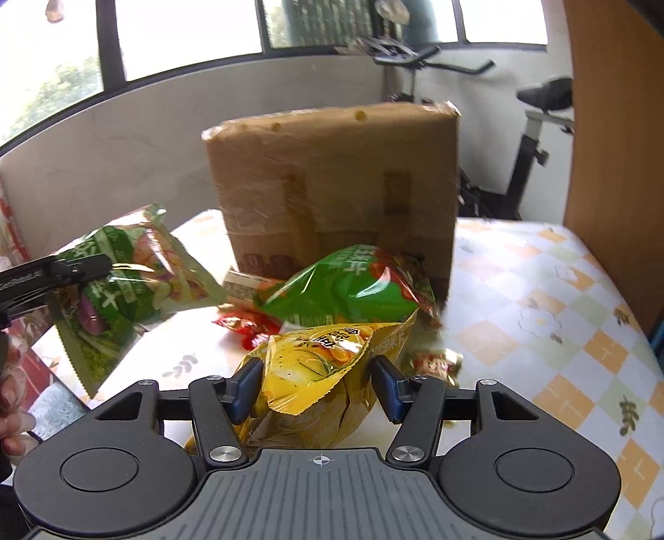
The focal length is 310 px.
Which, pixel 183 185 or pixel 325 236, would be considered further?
pixel 183 185

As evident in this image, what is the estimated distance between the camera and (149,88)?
94.2 cm

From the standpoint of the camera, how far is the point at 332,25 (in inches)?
53.03

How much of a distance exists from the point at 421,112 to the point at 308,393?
0.27m

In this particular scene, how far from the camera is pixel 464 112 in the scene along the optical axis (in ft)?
3.92

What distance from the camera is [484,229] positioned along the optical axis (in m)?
0.52

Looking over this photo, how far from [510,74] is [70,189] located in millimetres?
1909

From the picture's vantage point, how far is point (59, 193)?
935mm

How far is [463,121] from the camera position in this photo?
48.35 inches

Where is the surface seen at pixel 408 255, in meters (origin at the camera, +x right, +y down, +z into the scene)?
(0.101, -0.038, 0.340)

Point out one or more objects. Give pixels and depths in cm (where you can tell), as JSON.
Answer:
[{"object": "small orange packet", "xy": [436, 362], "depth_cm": 28.4}, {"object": "taped brown cardboard box", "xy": [336, 182], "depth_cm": 31.7}, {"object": "checked flower-print tablecloth", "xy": [540, 315], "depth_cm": 31.0}, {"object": "exercise bike", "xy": [535, 124], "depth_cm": 71.4}, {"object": "wooden panel", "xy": [614, 145]}, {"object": "yellow snack bag", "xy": [320, 370], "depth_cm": 11.5}]

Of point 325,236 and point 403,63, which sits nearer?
point 325,236

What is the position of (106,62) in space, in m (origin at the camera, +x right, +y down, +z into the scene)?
(-0.978, -1.045, 0.879)

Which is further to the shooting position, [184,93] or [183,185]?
[183,185]

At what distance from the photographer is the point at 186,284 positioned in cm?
26.4

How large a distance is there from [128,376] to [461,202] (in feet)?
3.29

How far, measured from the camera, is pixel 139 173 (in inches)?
43.41

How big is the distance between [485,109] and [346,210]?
1.27 meters
